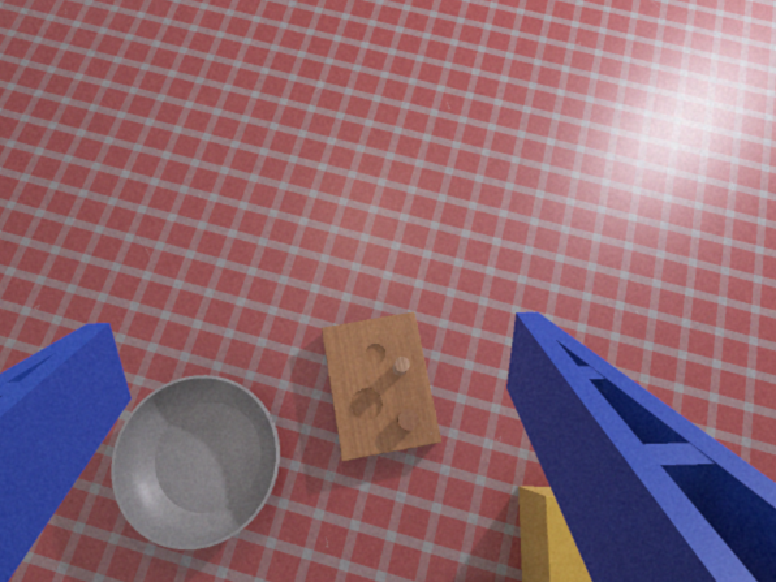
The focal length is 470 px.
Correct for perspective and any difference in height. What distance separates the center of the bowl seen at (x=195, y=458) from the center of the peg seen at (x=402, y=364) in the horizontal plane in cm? 16.1 centimeters.
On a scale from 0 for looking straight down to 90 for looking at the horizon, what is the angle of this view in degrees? 17 deg.
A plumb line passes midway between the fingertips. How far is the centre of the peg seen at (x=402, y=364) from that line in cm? 4.7 centimeters.
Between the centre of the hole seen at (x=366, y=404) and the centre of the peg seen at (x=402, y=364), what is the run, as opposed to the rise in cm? 3.7 centimeters.
